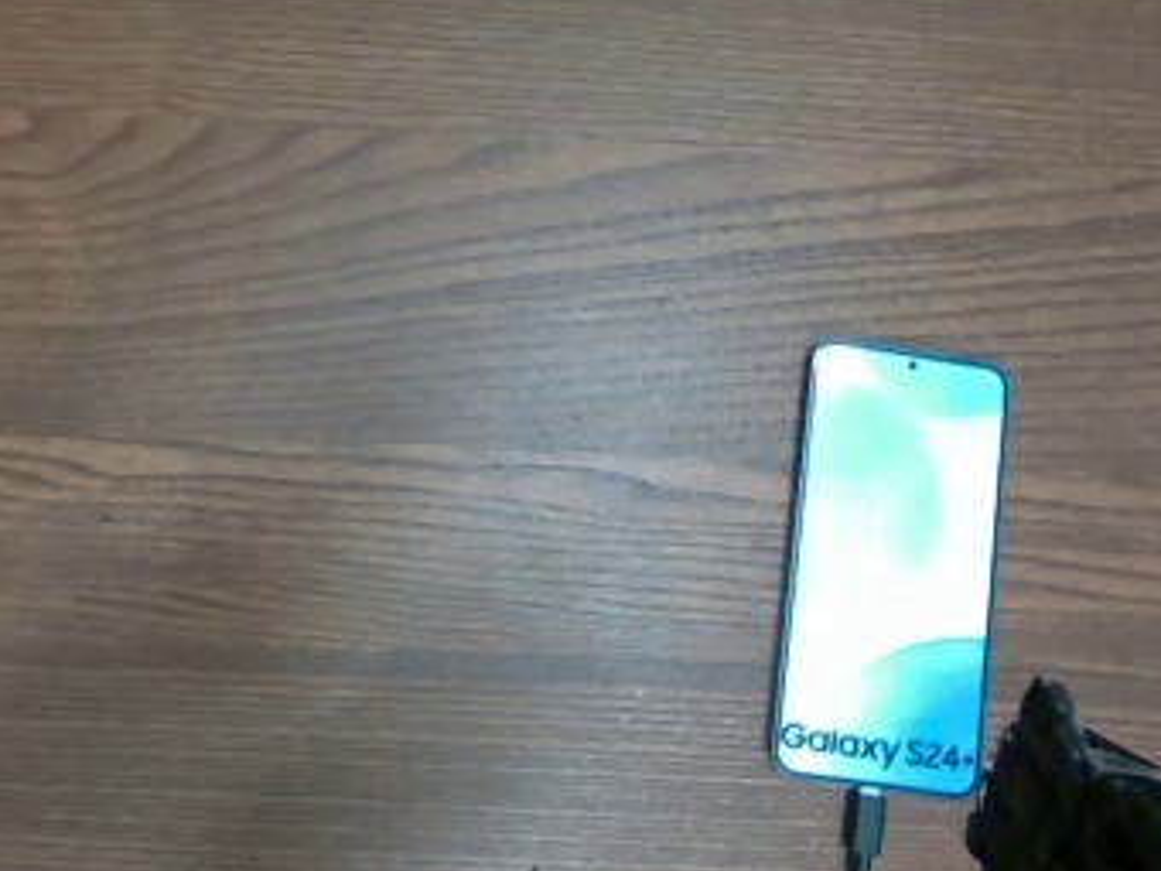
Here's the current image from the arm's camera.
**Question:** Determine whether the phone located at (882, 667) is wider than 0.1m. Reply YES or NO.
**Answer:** NO.

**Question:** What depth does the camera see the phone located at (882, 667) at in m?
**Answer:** 0.395

